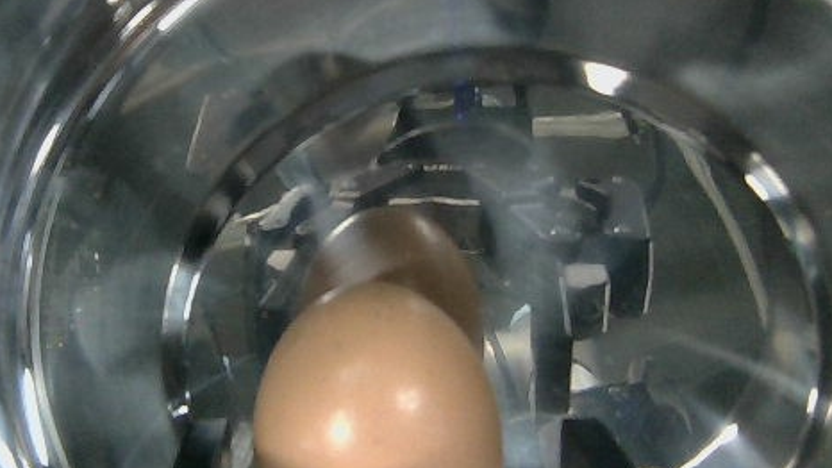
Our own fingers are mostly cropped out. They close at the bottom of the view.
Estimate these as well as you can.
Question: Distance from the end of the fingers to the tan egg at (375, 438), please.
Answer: 4.2 centimeters from the fingertips.

